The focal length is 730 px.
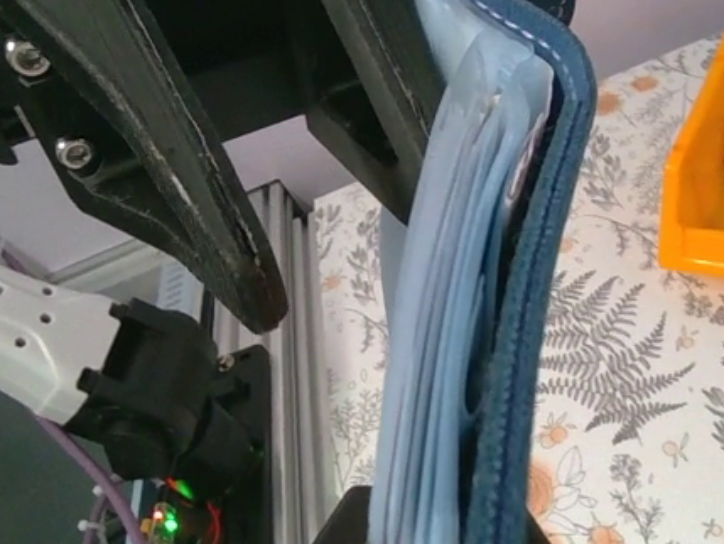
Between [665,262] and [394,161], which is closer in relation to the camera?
[394,161]

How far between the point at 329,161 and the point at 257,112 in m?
0.556

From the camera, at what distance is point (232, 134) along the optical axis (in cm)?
16.6

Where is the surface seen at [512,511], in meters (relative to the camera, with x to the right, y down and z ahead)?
(0.013, 0.021, 0.062)

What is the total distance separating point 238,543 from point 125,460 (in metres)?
0.095

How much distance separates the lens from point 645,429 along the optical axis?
0.417 meters

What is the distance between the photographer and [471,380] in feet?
0.224

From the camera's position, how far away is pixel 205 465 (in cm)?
47.9

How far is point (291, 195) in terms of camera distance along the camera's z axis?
2.428 feet

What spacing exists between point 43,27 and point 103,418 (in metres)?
0.353

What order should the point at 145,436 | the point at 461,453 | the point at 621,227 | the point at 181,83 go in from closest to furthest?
the point at 461,453 → the point at 181,83 → the point at 145,436 → the point at 621,227

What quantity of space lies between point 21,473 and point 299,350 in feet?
0.847

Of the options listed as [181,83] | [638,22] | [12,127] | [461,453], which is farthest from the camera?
[638,22]

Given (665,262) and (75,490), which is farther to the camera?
(75,490)

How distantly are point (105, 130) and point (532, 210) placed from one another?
0.095 m

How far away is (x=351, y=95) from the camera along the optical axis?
143 millimetres

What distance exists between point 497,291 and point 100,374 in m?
0.376

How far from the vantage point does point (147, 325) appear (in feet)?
1.426

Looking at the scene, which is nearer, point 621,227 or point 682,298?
point 682,298

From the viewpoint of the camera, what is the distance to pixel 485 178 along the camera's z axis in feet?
0.240

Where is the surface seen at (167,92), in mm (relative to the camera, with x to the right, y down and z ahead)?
(-25, -24, 97)

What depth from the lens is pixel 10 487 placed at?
0.620 m

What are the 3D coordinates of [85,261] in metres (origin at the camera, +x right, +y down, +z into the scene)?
(-0.291, -0.012, 0.794)
